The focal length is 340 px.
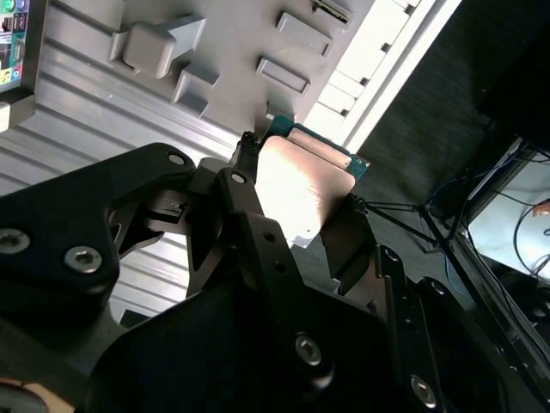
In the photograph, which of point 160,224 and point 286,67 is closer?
point 160,224

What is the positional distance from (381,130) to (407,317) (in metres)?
1.276

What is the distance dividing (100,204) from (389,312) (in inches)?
2.90

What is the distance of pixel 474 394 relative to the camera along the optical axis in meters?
0.084

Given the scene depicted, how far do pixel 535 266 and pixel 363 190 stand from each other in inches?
32.37

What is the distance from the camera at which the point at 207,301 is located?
71 mm

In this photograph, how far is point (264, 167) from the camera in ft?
0.457

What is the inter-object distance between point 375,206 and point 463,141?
411mm

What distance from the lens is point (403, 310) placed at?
87 millimetres

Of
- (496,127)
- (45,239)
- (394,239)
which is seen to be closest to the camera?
(45,239)

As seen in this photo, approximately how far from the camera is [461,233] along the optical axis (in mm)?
1132

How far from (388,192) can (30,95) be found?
4.208 feet

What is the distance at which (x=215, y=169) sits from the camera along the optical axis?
0.384 ft

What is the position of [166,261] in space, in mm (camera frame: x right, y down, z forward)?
(-166, 88, 526)

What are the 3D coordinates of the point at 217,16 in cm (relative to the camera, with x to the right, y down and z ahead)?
(-5.6, -18.8, 33.9)

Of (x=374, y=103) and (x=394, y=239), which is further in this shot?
(x=394, y=239)

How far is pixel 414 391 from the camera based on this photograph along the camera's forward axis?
65mm

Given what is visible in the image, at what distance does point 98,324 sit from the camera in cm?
6.3

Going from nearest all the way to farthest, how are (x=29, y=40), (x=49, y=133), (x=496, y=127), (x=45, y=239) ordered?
(x=45, y=239)
(x=29, y=40)
(x=49, y=133)
(x=496, y=127)

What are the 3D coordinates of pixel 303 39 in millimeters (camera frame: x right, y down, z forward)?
(30, -166, 340)

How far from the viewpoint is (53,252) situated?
60 mm

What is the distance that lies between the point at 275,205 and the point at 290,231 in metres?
0.016

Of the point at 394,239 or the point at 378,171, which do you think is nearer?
the point at 378,171
